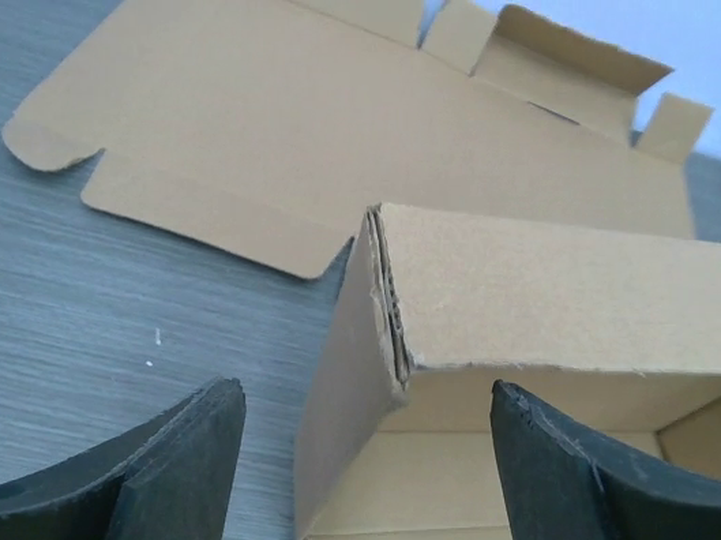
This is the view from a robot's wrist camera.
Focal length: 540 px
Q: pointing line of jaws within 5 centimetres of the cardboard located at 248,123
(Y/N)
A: N
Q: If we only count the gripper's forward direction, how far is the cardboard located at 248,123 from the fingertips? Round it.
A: Around 31 centimetres
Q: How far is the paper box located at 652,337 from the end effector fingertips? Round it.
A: Around 9 centimetres
